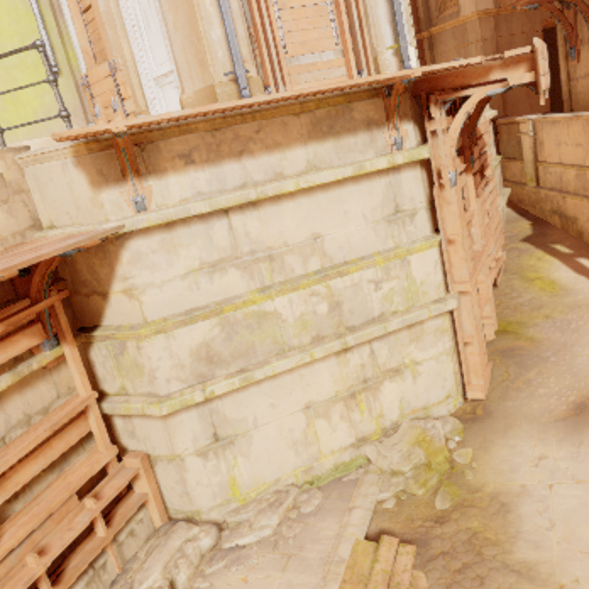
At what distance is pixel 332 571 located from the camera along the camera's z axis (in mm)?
6164

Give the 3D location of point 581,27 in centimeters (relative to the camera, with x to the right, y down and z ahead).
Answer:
(637, -592, 1106)

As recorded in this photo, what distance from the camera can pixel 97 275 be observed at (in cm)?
663

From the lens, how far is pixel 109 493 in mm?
6738

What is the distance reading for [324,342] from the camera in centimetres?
718

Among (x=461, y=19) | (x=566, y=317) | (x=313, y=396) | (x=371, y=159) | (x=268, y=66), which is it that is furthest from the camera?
(x=461, y=19)

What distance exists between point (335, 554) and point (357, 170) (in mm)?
4582

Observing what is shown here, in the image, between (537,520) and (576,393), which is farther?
(576,393)

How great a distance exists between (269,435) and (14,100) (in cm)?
941

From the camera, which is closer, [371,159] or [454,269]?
[371,159]

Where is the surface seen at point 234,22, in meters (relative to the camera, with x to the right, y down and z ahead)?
(-0.86, -4.02, 7.89)

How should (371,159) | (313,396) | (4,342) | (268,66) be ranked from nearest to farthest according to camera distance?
(4,342) < (371,159) < (313,396) < (268,66)

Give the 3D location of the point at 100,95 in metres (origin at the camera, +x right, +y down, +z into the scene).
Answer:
(-3.96, -4.16, 11.48)

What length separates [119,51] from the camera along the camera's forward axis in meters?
10.3

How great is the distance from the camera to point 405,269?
7.42 meters

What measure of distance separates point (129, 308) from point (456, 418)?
15.7ft

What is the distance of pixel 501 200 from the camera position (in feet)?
42.8

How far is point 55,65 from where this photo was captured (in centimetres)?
1182

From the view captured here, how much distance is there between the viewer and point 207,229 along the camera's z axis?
6.56 meters

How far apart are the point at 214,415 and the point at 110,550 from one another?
6.02 ft

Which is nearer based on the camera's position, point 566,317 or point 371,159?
point 371,159

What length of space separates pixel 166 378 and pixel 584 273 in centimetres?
880

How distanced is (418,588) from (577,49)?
11.4 metres
